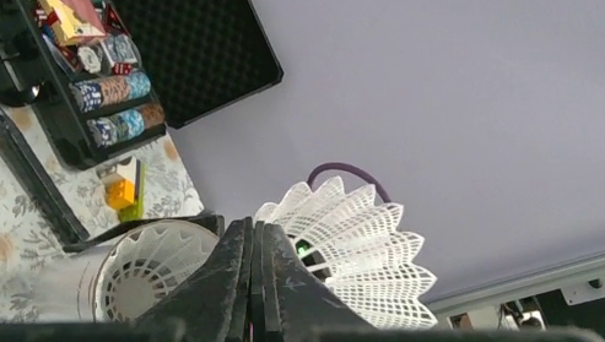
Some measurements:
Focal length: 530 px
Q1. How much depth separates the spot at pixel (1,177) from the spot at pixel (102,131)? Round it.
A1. 0.10 m.

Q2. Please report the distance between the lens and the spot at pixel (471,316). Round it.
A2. 1.06 m.

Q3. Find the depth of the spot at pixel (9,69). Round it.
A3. 0.60 m.

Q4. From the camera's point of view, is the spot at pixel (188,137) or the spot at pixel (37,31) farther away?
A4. The spot at pixel (188,137).

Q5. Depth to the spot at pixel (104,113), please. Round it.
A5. 0.68 m.

